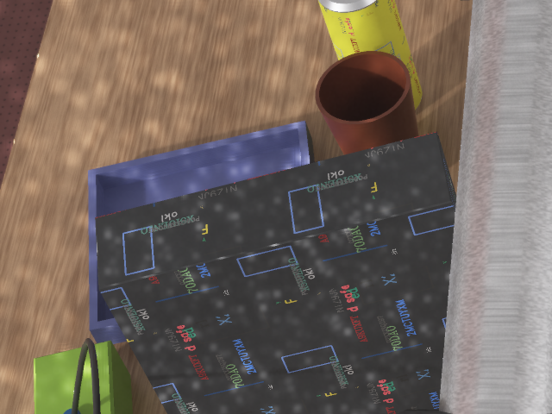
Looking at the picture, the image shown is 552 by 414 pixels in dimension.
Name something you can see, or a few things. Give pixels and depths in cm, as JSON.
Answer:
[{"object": "cup", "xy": [367, 97], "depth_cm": 144.8}]

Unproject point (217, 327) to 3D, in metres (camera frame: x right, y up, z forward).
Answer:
(-0.034, -0.069, 1.137)

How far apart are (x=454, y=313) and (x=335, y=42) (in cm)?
56.3

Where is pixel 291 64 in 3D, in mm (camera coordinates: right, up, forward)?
(13, 114, 1574)

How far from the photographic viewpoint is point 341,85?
143.1 centimetres

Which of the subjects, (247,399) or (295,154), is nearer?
(247,399)

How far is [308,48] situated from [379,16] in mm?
168

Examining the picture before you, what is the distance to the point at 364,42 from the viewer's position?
143.2cm

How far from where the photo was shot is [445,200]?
1.075 metres

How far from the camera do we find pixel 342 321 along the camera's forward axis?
114.5 centimetres

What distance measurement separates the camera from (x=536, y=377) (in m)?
0.880

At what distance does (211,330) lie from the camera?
3.738 ft

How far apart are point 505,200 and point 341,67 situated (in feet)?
1.699

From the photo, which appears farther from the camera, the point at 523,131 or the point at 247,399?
the point at 247,399

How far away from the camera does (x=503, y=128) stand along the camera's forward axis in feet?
3.067

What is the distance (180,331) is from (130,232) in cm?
6.6

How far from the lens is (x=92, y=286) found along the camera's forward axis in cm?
145.3

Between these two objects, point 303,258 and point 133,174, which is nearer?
point 303,258
